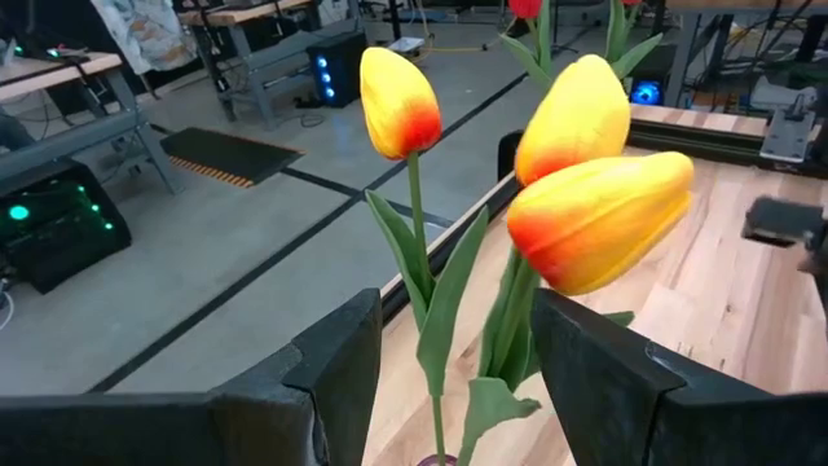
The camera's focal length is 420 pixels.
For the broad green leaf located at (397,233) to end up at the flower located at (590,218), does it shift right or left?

right

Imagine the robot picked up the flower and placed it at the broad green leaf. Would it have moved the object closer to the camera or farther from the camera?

farther

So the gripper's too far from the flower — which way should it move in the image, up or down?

up

